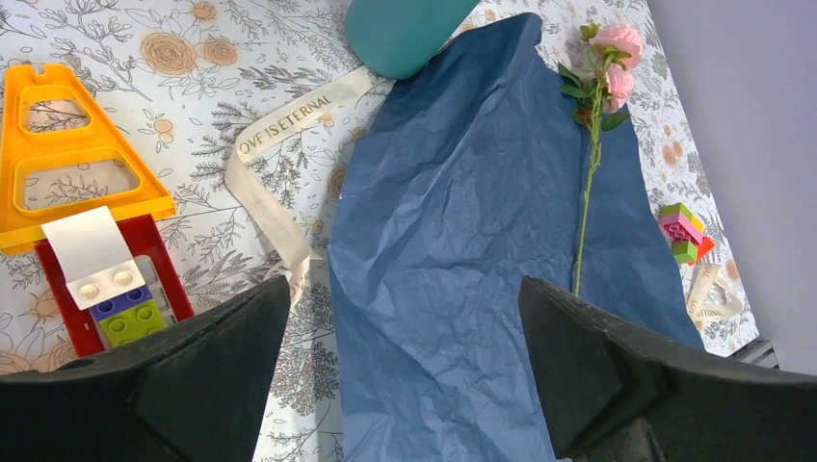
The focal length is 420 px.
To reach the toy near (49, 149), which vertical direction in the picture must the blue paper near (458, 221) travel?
Up
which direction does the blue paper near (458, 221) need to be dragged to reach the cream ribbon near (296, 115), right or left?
Left
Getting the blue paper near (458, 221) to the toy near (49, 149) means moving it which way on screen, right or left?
Left
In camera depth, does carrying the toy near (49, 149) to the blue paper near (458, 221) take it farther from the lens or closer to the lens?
Farther
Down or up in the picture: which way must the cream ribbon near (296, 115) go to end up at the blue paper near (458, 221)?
Down
